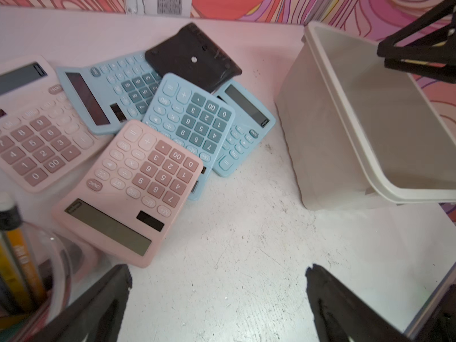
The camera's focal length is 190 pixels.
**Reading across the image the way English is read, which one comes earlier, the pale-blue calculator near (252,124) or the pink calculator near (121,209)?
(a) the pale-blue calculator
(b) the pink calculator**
b

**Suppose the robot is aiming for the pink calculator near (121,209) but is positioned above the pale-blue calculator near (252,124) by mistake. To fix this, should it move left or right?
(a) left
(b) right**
a

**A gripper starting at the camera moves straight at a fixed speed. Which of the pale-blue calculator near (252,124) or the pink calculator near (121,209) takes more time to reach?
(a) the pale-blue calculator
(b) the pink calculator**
a

